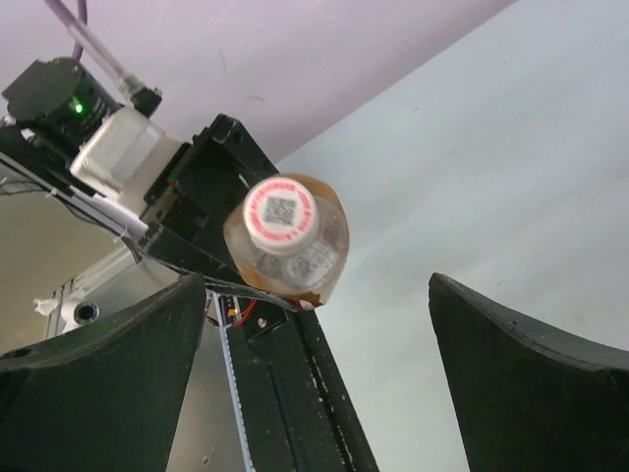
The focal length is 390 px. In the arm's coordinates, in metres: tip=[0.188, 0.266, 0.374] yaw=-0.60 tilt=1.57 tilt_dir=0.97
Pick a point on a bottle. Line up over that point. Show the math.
Bottle: at (287, 235)
Where the gripper would land: (466, 446)
Offset right in the image ≈ -0.010 m
Offset up in the image ≈ 0.021 m
Image right, in the arm's axes = (cos(yaw), sin(yaw)) = (cos(-0.60), sin(-0.60)) = (0.825, -0.565)
Image up, in the arm's axes = (-sin(yaw), cos(yaw)) = (0.565, 0.825)
Move = offset right × image right + offset up × image up = -0.010 × (0.825, -0.565) + 0.021 × (0.565, 0.825) = (0.004, 0.023) m
New position = tip + move = (0.188, 0.266) + (0.004, 0.023) = (0.192, 0.289) m
Distance to move = √(0.004² + 0.023²) = 0.023 m
Lined up before moving (within 0.02 m)? 0.023 ≥ 0.02, so no
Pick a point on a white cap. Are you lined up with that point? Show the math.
White cap: at (280, 213)
Where the gripper would land: (466, 446)
Offset right in the image ≈ -0.010 m
Offset up in the image ≈ 0.028 m
Image right, in the arm's axes = (cos(yaw), sin(yaw)) = (cos(-0.60), sin(-0.60)) = (0.825, -0.565)
Image up, in the arm's axes = (-sin(yaw), cos(yaw)) = (0.565, 0.825)
Move = offset right × image right + offset up × image up = -0.010 × (0.825, -0.565) + 0.028 × (0.565, 0.825) = (0.008, 0.029) m
New position = tip + move = (0.188, 0.266) + (0.008, 0.029) = (0.196, 0.295) m
Distance to move = √(0.008² + 0.029²) = 0.030 m
Lined up (within 0.02 m)? 0.030 ≥ 0.02, so no
